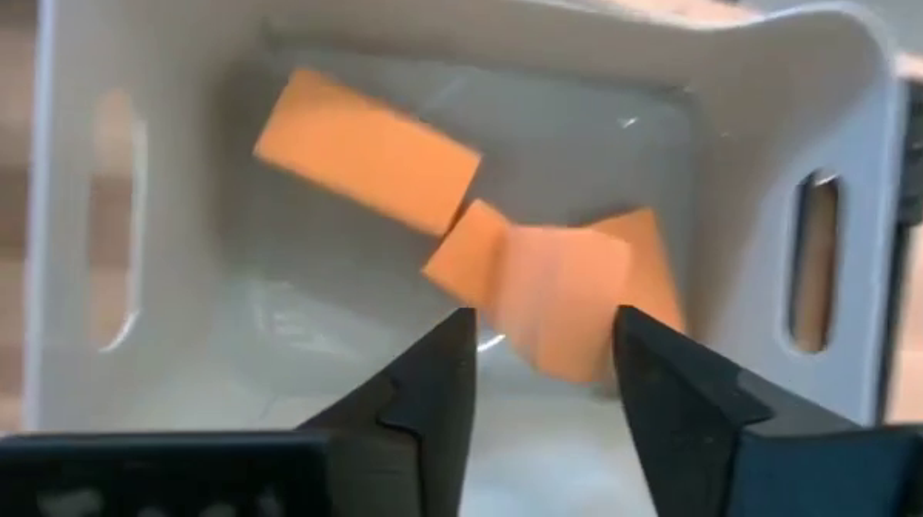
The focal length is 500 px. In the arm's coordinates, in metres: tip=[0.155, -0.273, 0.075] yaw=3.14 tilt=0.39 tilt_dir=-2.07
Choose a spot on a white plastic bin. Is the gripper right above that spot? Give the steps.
White plastic bin: pixel (77, 194)
Where the gripper would land: (551, 326)
Offset right in the image ≈ -0.097 m
Offset up in the image ≈ 0.028 m
Image right, in the arm's axes = (cos(yaw), sin(yaw)) = (cos(3.14), sin(3.14)) = (-1.000, 0.002)
Image up, in the arm's axes = (-sin(yaw), cos(yaw)) = (-0.002, -1.000)
Move = offset right × image right + offset up × image up = -0.097 × (-1.000, 0.002) + 0.028 × (-0.002, -1.000) = (0.097, -0.028) m
New position = tip + move = (0.155, -0.273) + (0.097, -0.028) = (0.252, -0.301) m
Length of the move = √(0.097² + (-0.028)²) = 0.101 m
Lined up (within 0.02 m)? 0.101 ≥ 0.02, so no
